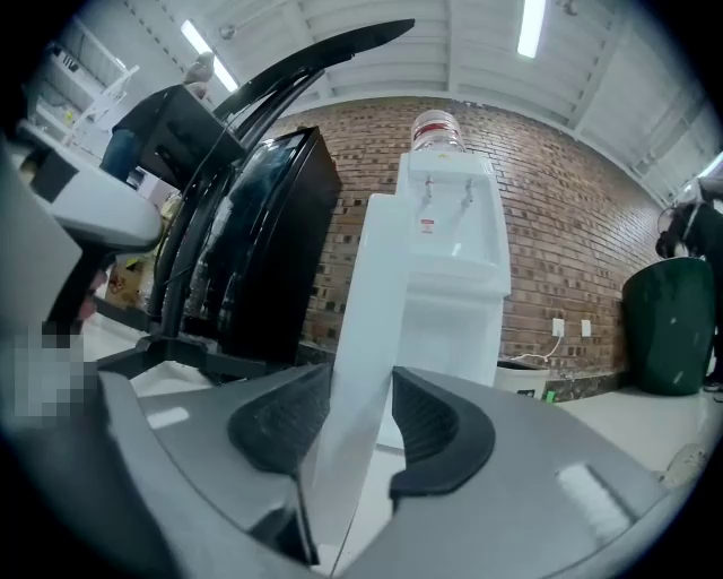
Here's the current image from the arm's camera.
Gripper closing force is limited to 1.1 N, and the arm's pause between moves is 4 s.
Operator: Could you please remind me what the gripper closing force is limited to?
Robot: The gripper closing force is limited to 1.1 N.
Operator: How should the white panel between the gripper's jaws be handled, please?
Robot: Hold its edge and move it gently.
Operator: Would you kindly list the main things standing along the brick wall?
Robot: There is a white water dispenser with a bottle on top, a tall black cabinet, a small pale bin and a large dark green container.
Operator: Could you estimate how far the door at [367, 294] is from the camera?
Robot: Somewhere near 107 millimetres.
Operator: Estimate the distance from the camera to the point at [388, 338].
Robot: Depth: 102 millimetres.
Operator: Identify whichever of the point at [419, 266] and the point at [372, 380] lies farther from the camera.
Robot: The point at [419, 266], by depth.
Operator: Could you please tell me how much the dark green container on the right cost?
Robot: I'm sorry, but the photo can't tell me its price.
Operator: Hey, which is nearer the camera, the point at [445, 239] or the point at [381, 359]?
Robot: The nearer one is the point at [381, 359].
